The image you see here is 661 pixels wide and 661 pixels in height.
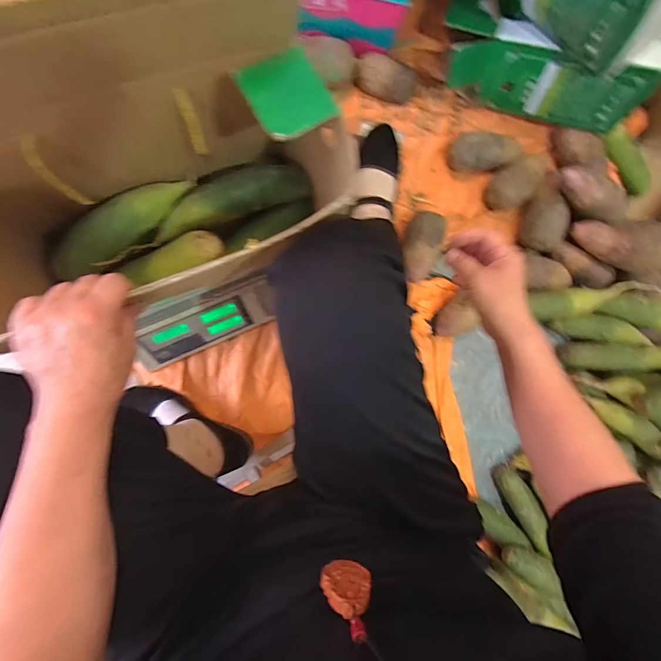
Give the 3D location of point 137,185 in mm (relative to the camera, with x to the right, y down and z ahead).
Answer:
(-243, -182, 455)

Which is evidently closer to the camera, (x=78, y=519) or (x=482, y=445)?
(x=78, y=519)

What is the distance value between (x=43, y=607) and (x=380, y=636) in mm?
217

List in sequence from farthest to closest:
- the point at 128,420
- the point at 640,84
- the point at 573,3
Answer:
the point at 640,84 → the point at 573,3 → the point at 128,420

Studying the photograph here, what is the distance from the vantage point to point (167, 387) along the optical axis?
643mm

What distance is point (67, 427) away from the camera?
0.869 feet

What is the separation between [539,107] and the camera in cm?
67.1

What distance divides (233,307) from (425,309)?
36.8 cm

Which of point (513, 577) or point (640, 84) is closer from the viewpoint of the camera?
point (640, 84)

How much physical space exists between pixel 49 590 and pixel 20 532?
0.141 feet

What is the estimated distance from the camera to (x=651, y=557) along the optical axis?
0.25 meters

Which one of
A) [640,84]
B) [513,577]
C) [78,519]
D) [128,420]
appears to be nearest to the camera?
[78,519]

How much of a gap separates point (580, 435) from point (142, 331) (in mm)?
582

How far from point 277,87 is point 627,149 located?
2.609 feet

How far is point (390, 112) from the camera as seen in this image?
68.7 centimetres

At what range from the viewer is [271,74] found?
0.30 meters

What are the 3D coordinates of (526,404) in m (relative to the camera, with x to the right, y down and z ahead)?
(0.197, 0.074, 0.363)

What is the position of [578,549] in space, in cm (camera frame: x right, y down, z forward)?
(19.2, 16.9, 28.0)

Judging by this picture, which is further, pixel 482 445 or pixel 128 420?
pixel 482 445

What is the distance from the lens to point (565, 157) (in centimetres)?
71.7

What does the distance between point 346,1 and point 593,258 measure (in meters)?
0.63

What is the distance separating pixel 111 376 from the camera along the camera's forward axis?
0.29m

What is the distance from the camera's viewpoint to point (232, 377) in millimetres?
668
